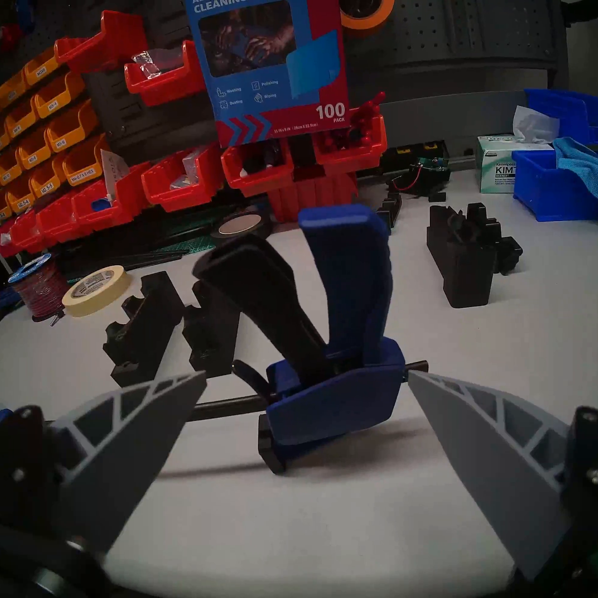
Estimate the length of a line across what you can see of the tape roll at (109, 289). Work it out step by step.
Physical size ≈ 11.2 cm
Opposite edges: (65, 309), (126, 274)
Apparent size = √((126 − 65)² + (309 − 274)²) = 70 px
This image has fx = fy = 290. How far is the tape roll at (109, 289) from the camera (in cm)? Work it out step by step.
Depth = focal length × physical size / apparent size = 290 × 11.2 / 70 = 46.4 cm
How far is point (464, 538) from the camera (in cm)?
13.6
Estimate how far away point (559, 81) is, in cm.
46.0
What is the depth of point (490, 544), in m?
0.129
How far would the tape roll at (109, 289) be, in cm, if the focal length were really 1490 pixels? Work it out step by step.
Depth = focal length × physical size / apparent size = 1490 × 11.2 / 70 = 238.4 cm
